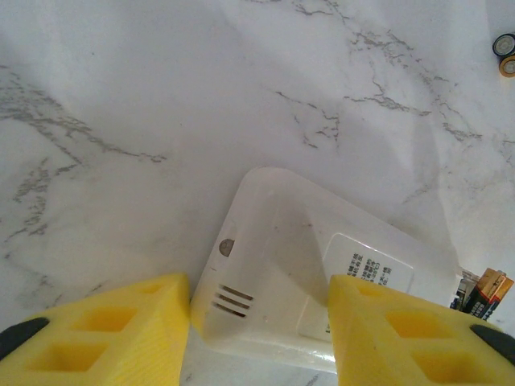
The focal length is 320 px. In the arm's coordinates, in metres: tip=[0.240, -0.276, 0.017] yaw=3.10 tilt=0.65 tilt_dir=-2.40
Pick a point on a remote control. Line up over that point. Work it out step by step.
Remote control: pixel (281, 233)
Going straight down, the gripper lands at: (259, 289)
Offset right in the picture ≈ 0.002 m
Offset up in the picture ≈ 0.018 m
Picture right, in the arm's axes = (cos(yaw), sin(yaw)) = (cos(3.10), sin(3.10)) = (-0.999, 0.042)
Picture up, in the arm's axes = (-sin(yaw), cos(yaw)) = (-0.042, -0.999)
Move = offset right × picture right + offset up × picture up = 0.002 × (-0.999, 0.042) + 0.018 × (-0.042, -0.999) = (-0.003, -0.018) m
Goal = tip + move = (0.240, -0.276) + (-0.003, -0.018) = (0.237, -0.294) m
Length of the move = √((-0.003)² + (-0.018)²) = 0.018 m
Lined up before the move (within 0.02 m)? 0.018 < 0.02, so yes
